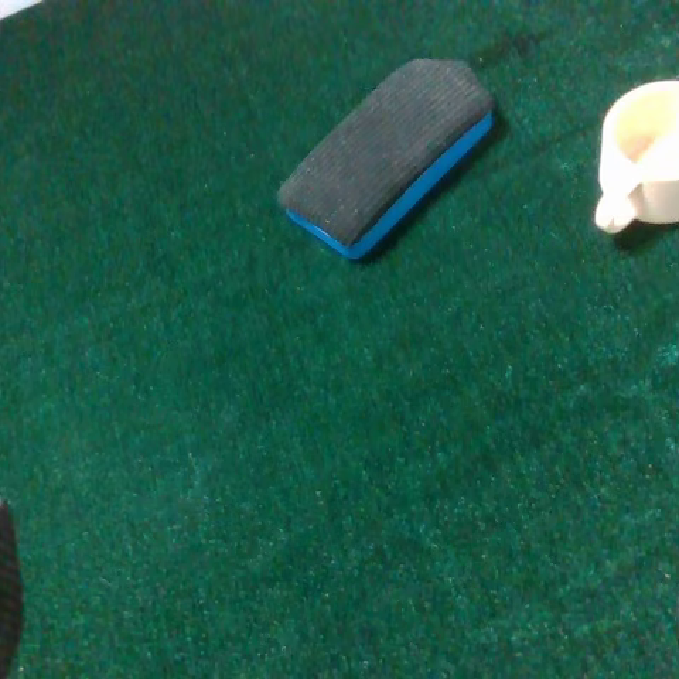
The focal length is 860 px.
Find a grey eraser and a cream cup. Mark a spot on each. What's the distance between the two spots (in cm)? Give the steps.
Grey eraser: at (388, 157), depth ≈ 40.8 cm
Cream cup: at (664, 150), depth ≈ 39.1 cm
Gap in the image plane ≈ 12.3 cm
Depth gap = 40.8 - 39.1 = 1.7 cm
Distance = √(gap in the image plane² + depth gap²) = √(12.3² + 1.7²) = 12.4 cm
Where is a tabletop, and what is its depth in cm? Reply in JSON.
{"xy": [217, 426], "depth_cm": 38.1}
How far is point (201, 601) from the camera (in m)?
0.343
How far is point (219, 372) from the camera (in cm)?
39.5
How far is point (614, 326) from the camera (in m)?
0.364
